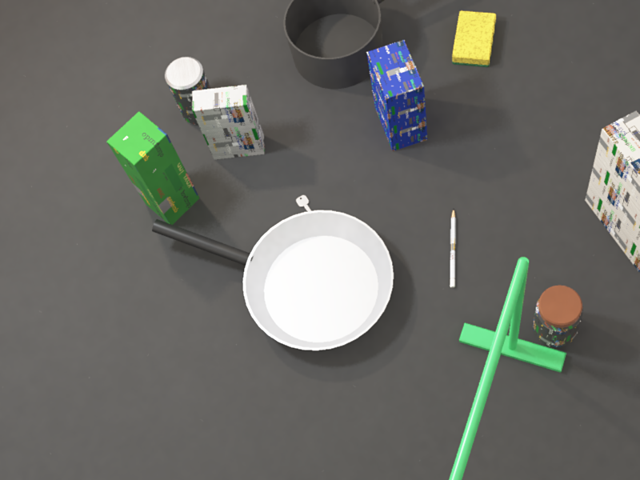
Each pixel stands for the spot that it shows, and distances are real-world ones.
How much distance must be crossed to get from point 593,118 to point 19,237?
1007 mm

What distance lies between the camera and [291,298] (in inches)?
64.44

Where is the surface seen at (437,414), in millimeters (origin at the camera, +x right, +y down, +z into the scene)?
(178, 264, 1530)

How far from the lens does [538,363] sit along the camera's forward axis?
5.028ft

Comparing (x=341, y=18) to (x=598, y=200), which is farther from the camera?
(x=341, y=18)

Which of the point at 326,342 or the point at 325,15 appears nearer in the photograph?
the point at 326,342

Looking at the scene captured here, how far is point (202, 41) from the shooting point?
6.183 ft

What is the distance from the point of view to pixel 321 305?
162.5 cm

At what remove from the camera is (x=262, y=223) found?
170.6 cm

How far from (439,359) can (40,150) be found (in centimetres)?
81.8

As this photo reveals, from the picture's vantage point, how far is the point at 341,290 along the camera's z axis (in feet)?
5.35

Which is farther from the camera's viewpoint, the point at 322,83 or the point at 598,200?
the point at 322,83

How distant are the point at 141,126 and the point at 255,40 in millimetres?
396

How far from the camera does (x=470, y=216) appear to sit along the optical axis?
5.453ft

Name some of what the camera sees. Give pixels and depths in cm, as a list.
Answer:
- pan [309, 277]: 164.9 cm
- pencil [453, 250]: 163.3 cm

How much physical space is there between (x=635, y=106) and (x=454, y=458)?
2.219 feet

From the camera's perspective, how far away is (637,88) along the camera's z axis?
1.72 meters

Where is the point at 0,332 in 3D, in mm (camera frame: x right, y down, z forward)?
(-533, 154, 1683)
